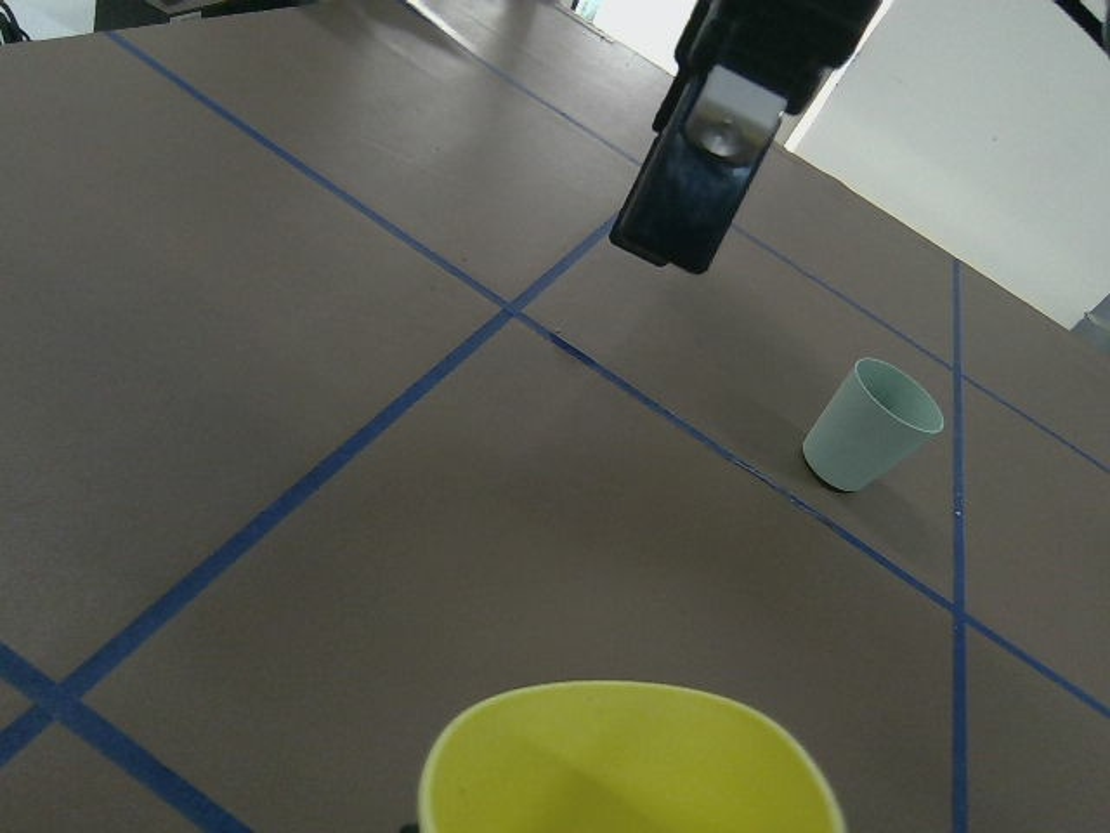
If the photo were flipped horizontally, which side would the green cup at (880, 415) be on, right or left?
A) right B) left

B) left

Is the sign of range_to(the yellow cup at (561, 755)) minus range_to(the green cup at (880, 415)) negative or positive?
A) negative B) positive

A) negative

By the rule that equal-sized things look smaller with distance, which of two equal-sized objects at these positions would seem smallest, the green cup at (880, 415) or the yellow cup at (561, 755)?
A) the green cup B) the yellow cup

A) the green cup

Starting your eye at the green cup at (880, 415) in the image and moving it to the yellow cup at (561, 755), does your gaze move right or left?
A) right B) left

B) left

